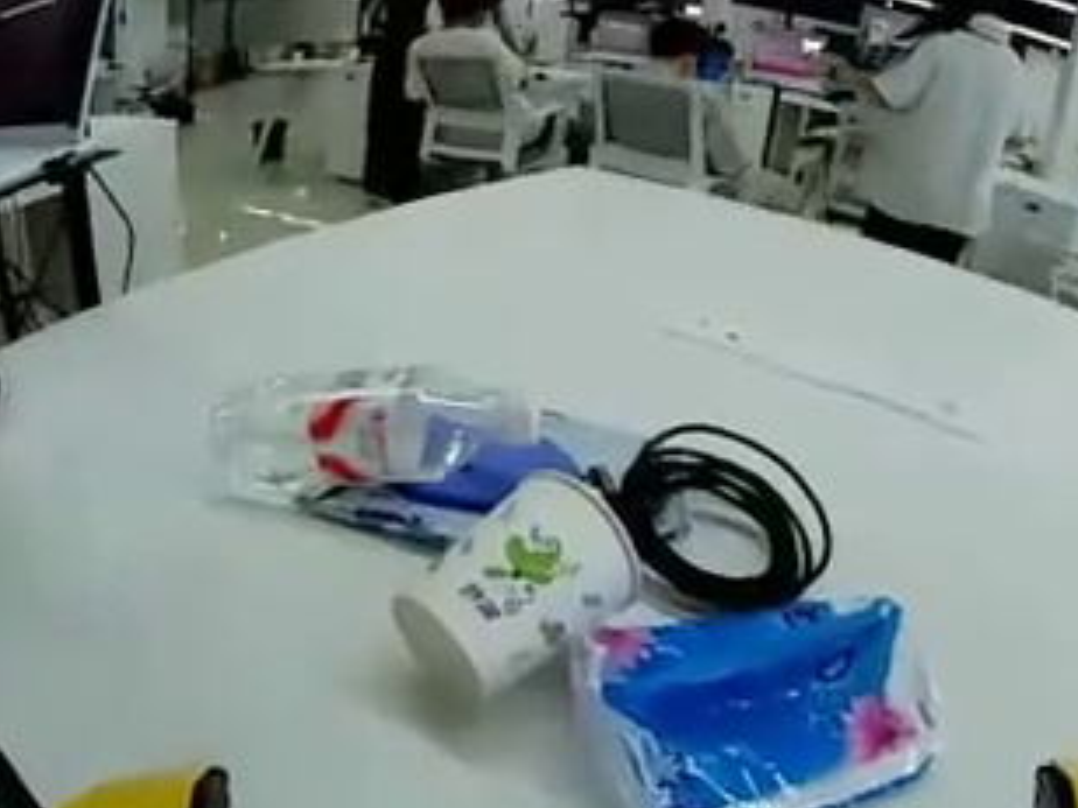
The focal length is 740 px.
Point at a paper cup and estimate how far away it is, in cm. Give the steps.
Location: (547, 568)
Edge pixels: (474, 529), (558, 649)
Span in the image = sqrt((558 - 474)^2 + (649 - 529)^2) = 146 px
True span: about 5.6 cm
Depth = focal length * true span / span in the image = 740 * 5.6 / 146 = 28.4 cm
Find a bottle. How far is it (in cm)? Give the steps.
Location: (299, 435)
Edge pixels: (369, 372), (378, 480)
Span in the image = sqrt((378 - 369)^2 + (480 - 372)^2) = 108 px
True span: about 5.5 cm
Depth = focal length * true span / span in the image = 740 * 5.5 / 108 = 37.7 cm
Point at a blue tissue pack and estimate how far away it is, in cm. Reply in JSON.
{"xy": [740, 725], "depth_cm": 26.2}
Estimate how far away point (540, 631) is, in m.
0.267
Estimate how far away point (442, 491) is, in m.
0.381
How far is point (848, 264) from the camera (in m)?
0.941
